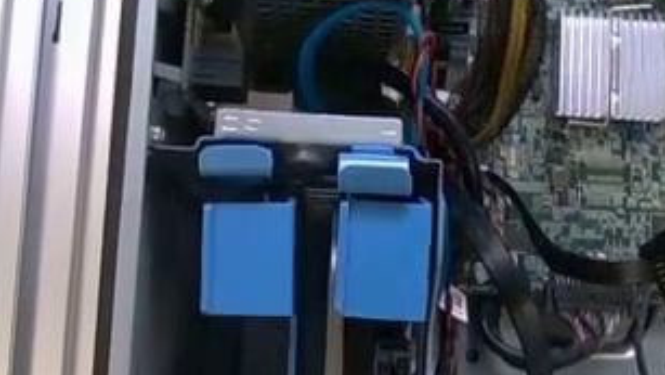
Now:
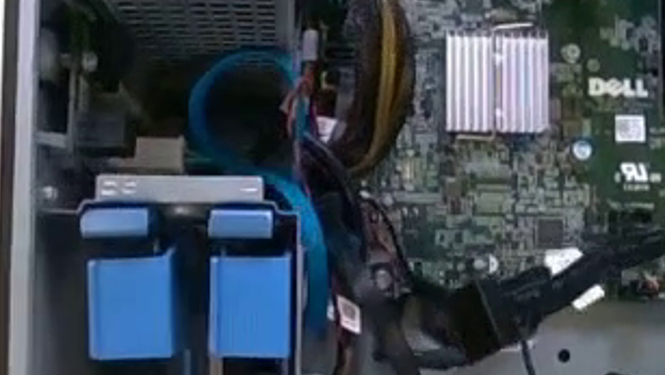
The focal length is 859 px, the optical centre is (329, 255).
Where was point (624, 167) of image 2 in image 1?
out of view
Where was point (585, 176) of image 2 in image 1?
out of view
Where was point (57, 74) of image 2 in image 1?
[173, 4]
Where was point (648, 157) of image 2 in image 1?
out of view
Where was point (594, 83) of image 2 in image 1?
out of view
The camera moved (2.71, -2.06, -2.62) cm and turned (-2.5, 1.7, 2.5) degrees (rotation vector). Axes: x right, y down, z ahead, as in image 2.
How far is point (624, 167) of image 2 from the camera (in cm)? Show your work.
In image 1: out of view, so can't triangulate
Depth by eye ≈ 36.7 cm
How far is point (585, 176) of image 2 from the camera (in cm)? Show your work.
In image 1: out of view, so can't triangulate
Depth by eye ≈ 36.7 cm
